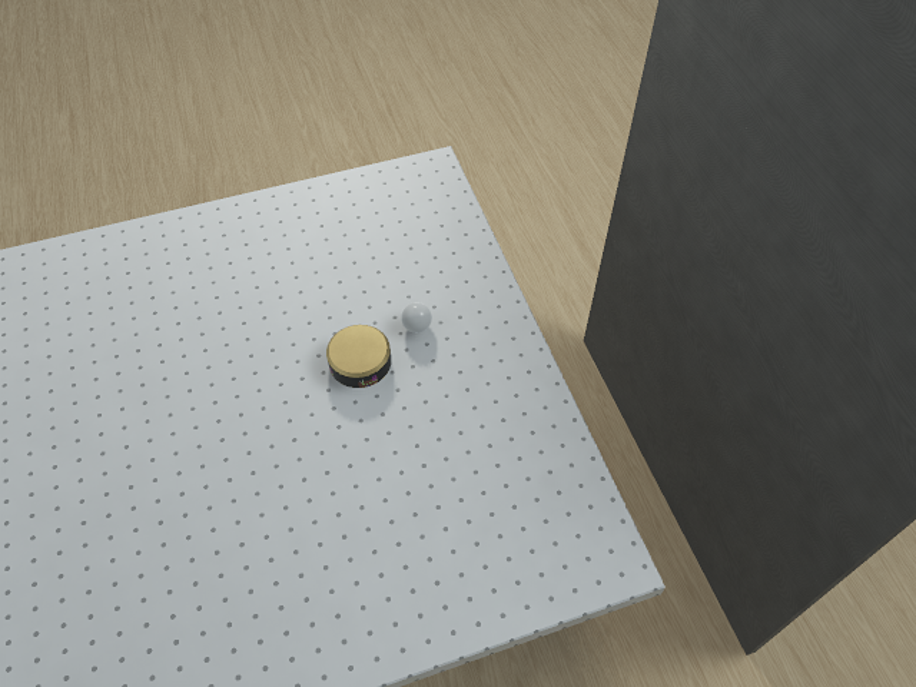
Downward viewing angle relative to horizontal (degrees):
55
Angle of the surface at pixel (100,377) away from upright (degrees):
90
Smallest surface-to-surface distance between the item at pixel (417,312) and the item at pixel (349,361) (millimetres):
33
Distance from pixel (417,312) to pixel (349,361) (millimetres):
114
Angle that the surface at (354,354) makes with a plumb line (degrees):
90
